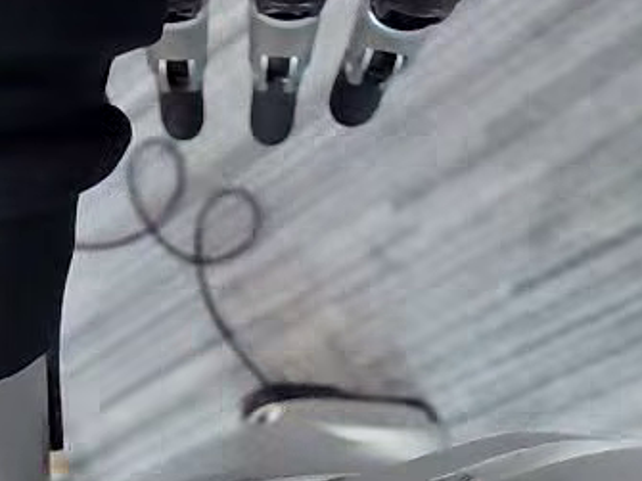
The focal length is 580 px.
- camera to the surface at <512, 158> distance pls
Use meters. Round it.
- 0.54 m
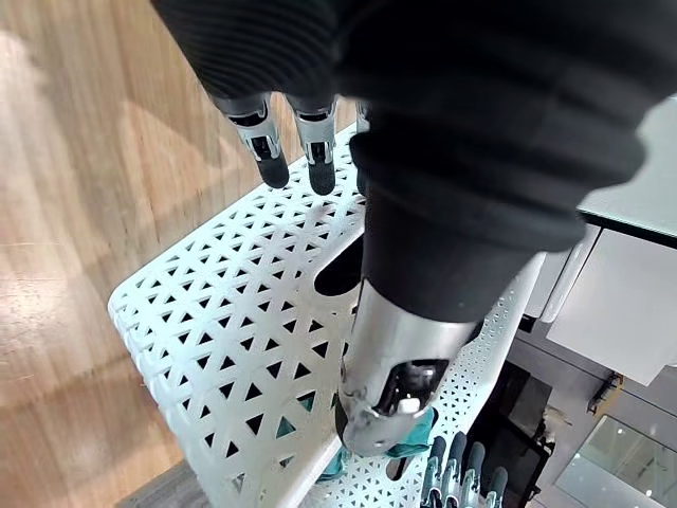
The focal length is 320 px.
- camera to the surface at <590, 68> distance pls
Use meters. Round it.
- 0.04 m
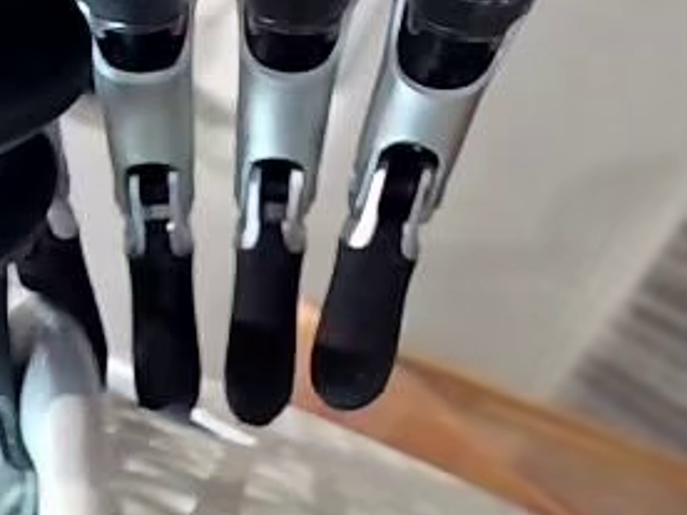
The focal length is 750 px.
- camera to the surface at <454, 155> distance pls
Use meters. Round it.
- 0.12 m
